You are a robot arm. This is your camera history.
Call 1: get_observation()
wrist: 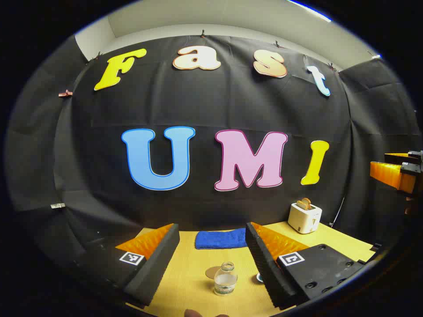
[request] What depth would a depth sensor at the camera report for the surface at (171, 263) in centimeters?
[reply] 43.9
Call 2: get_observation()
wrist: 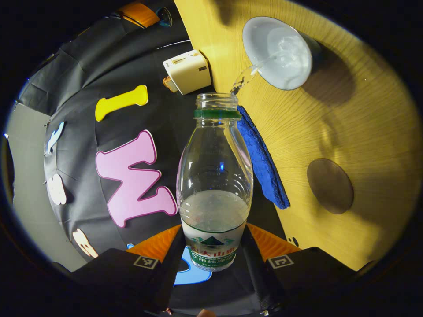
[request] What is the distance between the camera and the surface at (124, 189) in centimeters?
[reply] 46.8
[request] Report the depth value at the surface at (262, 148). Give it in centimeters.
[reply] 34.8
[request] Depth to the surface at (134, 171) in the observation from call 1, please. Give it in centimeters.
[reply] 59.6
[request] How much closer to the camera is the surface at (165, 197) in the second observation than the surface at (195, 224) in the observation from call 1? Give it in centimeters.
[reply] 22.2
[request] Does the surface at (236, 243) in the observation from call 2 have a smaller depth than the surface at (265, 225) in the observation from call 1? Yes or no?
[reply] yes
